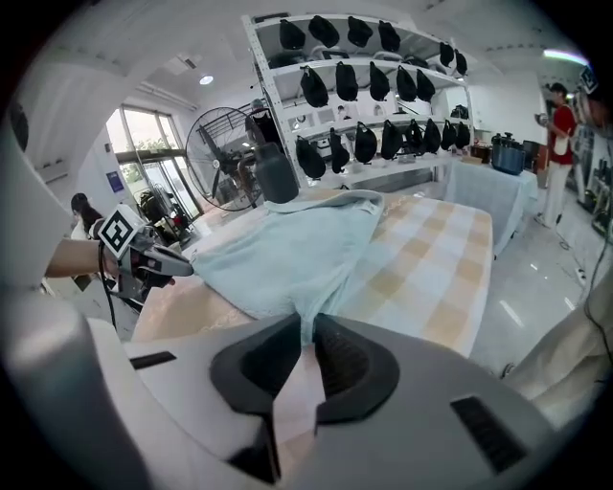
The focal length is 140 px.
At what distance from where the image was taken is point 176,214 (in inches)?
114.57

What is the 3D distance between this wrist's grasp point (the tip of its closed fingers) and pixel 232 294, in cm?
11.9

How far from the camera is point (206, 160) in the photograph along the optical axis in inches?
186.67

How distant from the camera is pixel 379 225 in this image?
0.228 m

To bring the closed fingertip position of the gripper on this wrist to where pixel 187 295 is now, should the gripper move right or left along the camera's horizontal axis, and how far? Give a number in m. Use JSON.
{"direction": "left", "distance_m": 0.218}

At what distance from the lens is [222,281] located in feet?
0.647

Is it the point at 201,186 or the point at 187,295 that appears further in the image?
the point at 201,186

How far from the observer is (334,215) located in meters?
0.243

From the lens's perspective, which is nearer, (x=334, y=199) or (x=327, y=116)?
(x=334, y=199)

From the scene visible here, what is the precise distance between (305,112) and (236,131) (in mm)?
6052

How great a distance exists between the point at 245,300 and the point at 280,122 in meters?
0.959

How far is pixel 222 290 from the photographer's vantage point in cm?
18.6

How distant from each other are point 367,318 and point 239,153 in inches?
50.38

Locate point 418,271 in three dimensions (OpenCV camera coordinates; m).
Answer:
(0.125, 0.033, 0.140)

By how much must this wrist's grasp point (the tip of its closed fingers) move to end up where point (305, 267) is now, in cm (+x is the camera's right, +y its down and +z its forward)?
(0.3, -2.2, 6.6)

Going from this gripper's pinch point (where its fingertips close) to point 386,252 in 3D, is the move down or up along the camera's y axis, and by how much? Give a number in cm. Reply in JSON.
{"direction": "up", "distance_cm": 4.0}

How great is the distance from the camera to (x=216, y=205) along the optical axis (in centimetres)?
448.3

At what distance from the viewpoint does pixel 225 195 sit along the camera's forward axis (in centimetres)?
468.9

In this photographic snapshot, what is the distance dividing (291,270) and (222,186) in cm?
584.9

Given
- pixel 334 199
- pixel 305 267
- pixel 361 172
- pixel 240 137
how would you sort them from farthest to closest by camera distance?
1. pixel 240 137
2. pixel 361 172
3. pixel 334 199
4. pixel 305 267

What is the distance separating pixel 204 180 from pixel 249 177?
241.58 inches

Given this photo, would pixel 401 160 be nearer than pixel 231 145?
Yes

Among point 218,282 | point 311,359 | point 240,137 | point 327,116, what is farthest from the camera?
point 240,137

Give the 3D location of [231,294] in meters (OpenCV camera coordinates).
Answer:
(-0.105, 0.071, 0.175)

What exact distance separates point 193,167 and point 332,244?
673.1cm

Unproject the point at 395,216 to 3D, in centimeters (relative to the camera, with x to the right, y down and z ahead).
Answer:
(15.8, -4.7, 24.0)

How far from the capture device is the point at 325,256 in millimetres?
178
